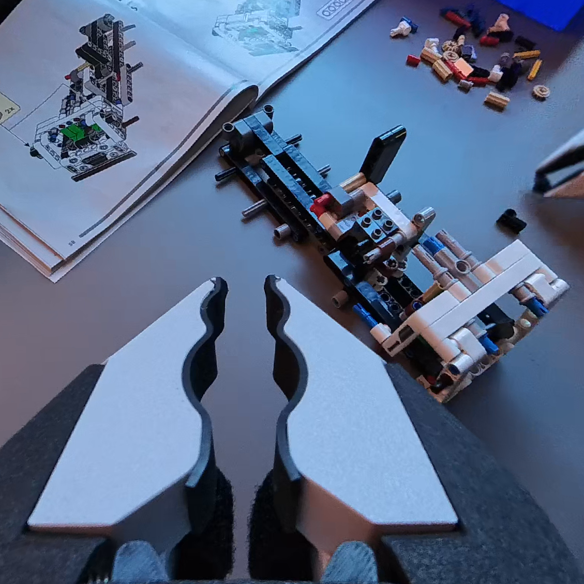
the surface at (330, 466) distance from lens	7.1 cm
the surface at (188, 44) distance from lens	30.3 cm
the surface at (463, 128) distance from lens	33.6 cm
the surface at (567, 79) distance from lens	38.0 cm
